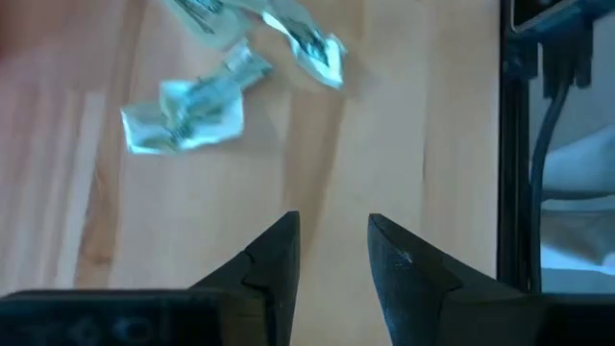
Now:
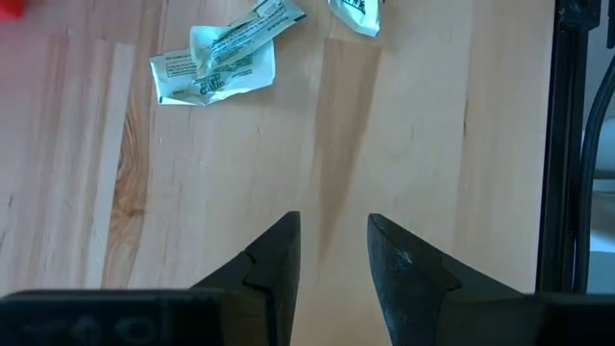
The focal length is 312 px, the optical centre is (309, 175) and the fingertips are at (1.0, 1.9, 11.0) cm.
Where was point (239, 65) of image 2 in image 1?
[209, 115]
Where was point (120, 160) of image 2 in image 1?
[88, 207]
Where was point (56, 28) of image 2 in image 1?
[27, 78]
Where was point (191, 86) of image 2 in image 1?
[162, 134]
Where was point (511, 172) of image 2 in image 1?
[468, 201]
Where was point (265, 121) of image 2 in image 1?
[235, 166]
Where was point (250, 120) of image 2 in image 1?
[219, 166]
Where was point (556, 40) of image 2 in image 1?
[502, 91]
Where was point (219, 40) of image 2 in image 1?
[189, 93]
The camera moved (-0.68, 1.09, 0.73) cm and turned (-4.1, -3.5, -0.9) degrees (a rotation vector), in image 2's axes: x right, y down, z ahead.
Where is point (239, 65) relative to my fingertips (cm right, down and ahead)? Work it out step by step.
Same point in image 1: (209, 115)
Lens distortion: small
With the camera's turn undone = (209, 115) rotated by (4.1, 3.5, 0.9) degrees = (229, 91)
Shift in y = 91 - 65 = 26 px
Pixels from centre = 91 - 175 = -84 px
Depth = (focal length × move down - pixels from centre × move ahead) / shift = (312 × 1.09 - (-84) × 0.73) / 26 = (340.08 - (-61.32)) / 26 = 401.4 / 26 = 15.4 cm
Right of the camera = (x - centre x) × depth / focal length = (239 - 309) × 15.4 / 312 = -3.5 cm
Down from the camera = (y - centre y) × depth / focal length = (65 - 175) × 15.4 / 312 = -5.4 cm
From the fingertips = (right, down, depth) - fingertips = (-3.5, -5.4, 15.4) - (1.0, 1.9, 11.0) = (-4.5, -7.3, 4.4) cm
Between the fingers? no
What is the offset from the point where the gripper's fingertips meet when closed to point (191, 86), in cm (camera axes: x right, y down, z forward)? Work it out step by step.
Same point in image 1: (162, 134)
Lens distortion: small
With the camera's turn undone = (162, 134) rotated by (4.1, 3.5, 0.9) degrees = (184, 110)
Shift in y = 110 - 86 = 24 px
Pixels from centre = 110 - 175 = -65 px
Depth = (focal length × move down - pixels from centre × move ahead) / shift = (312 × 1.09 - (-65) × 0.73) / 24 = (340.08 - (-47.45)) / 24 = 387.53 / 24 = 16.1 cm
Right of the camera = (x - centre x) × depth / focal length = (191 - 309) × 16.1 / 312 = -6.1 cm
Down from the camera = (y - centre y) × depth / focal length = (86 - 175) × 16.1 / 312 = -4.6 cm
From the fingertips = (right, down, depth) - fingertips = (-6.1, -4.6, 16.1) - (1.0, 1.9, 11.0) = (-7.1, -6.5, 5.1) cm
Between the fingers? no
